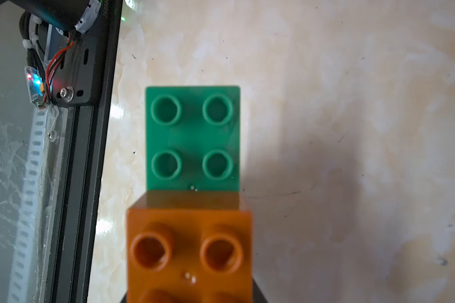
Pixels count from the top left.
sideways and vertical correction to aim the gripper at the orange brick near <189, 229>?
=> 0.2 centimetres to the left, then 4.5 centimetres up.
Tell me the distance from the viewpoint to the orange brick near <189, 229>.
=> 5.8 centimetres.
